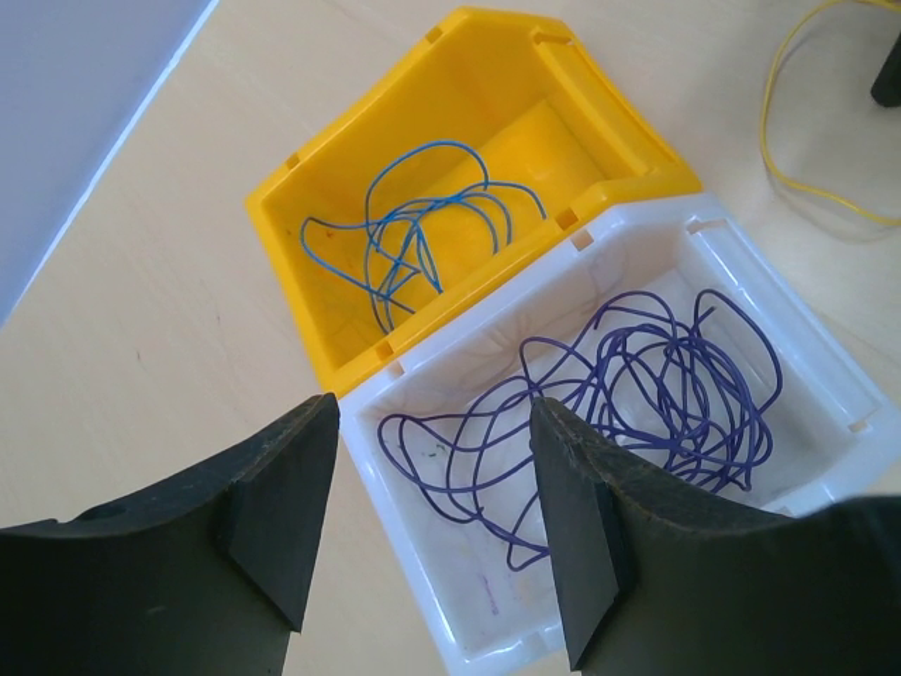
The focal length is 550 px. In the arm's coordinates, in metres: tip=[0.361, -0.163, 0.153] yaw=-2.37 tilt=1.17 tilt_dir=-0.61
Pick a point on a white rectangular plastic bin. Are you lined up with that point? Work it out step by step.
White rectangular plastic bin: at (493, 618)
Spot straight below the gripper: (560, 437)
Error right in the picture ≈ -0.016 m
Error up in the picture ≈ -0.072 m
Picture right, in the arm's axes = (cos(yaw), sin(yaw)) = (cos(-2.37), sin(-2.37)) = (-0.717, -0.697)
Picture up, in the arm's axes = (-sin(yaw), cos(yaw)) = (0.697, -0.717)
Move = error right · picture right + error up · picture up = -0.016 · (-0.717, -0.697) + (-0.072) · (0.697, -0.717) = (-0.039, 0.063) m
New position = tip + move = (0.361, -0.163) + (-0.039, 0.063) = (0.322, -0.100) m
Length of the move = √((-0.039)² + 0.063²) = 0.074 m
Lined up (within 0.02 m)? 0.074 ≥ 0.02, so no
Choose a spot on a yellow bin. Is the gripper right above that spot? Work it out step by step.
Yellow bin: at (504, 83)
Spot straight below the gripper: (560, 437)
Error right in the picture ≈ -0.007 m
Error up in the picture ≈ 0.176 m
Picture right, in the arm's axes = (cos(yaw), sin(yaw)) = (cos(-2.37), sin(-2.37)) = (-0.717, -0.697)
Picture up, in the arm's axes = (-sin(yaw), cos(yaw)) = (0.697, -0.717)
Move = error right · picture right + error up · picture up = -0.007 · (-0.717, -0.697) + 0.176 · (0.697, -0.717) = (0.128, -0.121) m
New position = tip + move = (0.361, -0.163) + (0.128, -0.121) = (0.489, -0.284) m
Length of the move = √(0.128² + (-0.121)²) = 0.176 m
Lined up (within 0.02 m)? 0.176 ≥ 0.02, so no
